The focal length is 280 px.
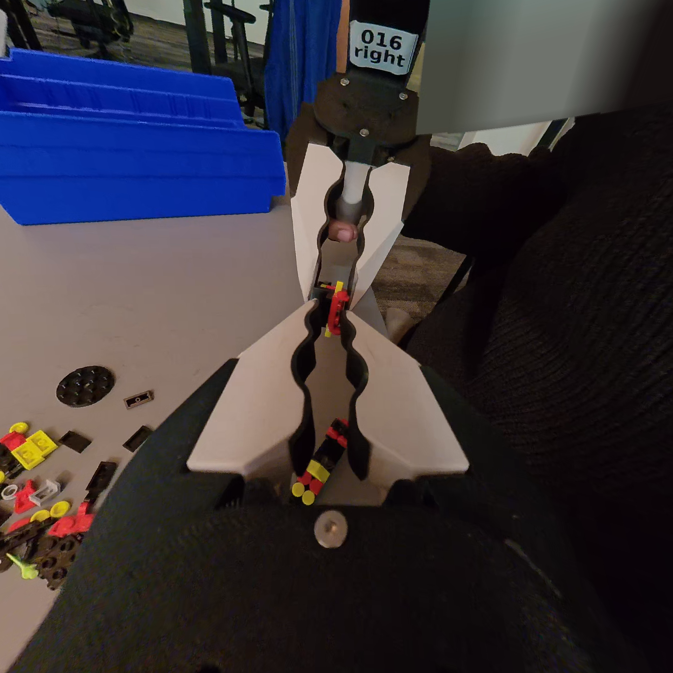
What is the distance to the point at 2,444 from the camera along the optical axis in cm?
16.9

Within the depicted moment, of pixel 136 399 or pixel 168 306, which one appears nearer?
pixel 136 399

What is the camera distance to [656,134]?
14.5 cm

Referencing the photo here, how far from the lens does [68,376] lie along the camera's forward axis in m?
0.202

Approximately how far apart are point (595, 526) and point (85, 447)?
0.920 feet

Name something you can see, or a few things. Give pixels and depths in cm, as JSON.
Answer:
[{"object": "black round plate", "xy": [85, 386], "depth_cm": 20.1}]

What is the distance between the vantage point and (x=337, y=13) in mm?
1545

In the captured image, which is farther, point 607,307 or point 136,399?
point 136,399

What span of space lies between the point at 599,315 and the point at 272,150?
0.346 m

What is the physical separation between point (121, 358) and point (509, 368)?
0.284m

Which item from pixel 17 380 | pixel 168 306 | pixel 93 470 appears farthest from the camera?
pixel 168 306

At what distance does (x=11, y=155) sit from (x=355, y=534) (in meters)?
0.394

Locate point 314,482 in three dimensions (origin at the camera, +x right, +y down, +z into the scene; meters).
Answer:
(-0.014, 0.094, 0.183)

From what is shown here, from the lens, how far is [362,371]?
0.099 meters

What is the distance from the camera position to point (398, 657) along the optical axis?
0.123 ft

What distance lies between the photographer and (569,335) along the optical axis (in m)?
0.162

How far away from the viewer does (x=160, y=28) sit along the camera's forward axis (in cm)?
426.6

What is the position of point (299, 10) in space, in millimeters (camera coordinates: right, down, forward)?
(-166, -1468, 1271)
